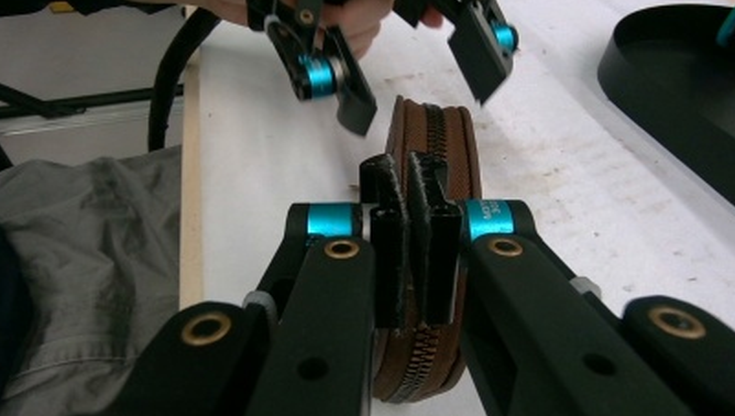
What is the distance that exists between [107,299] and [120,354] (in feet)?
0.139

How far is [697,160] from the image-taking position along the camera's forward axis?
229 millimetres

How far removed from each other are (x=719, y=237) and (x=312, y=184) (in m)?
0.217

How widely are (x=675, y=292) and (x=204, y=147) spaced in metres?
0.271

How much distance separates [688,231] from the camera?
0.673 feet

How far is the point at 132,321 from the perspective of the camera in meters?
0.287

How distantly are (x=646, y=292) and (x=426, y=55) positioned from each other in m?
0.234

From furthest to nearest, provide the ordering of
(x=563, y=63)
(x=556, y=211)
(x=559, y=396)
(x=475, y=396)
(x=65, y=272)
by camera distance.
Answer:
(x=563, y=63) → (x=65, y=272) → (x=556, y=211) → (x=475, y=396) → (x=559, y=396)

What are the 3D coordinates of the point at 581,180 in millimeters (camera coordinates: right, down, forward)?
(125, -16, 231)

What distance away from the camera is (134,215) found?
336 mm

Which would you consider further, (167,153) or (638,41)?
(167,153)

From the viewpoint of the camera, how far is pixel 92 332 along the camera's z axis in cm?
27.0

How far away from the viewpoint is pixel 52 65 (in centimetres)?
167.9

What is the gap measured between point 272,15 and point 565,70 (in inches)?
9.69

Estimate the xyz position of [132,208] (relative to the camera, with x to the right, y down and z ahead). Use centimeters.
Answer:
(-20.1, 0.0, 34.0)

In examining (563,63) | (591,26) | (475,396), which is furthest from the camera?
(591,26)

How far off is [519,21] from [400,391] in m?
0.364

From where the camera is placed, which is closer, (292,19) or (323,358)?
(323,358)

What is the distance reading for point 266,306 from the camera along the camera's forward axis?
0.065 m

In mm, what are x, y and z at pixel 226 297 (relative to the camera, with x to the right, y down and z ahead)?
(-66, 42, 186)

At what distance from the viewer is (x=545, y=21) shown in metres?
0.368

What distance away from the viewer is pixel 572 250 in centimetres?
19.9

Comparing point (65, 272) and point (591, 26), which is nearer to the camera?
point (65, 272)
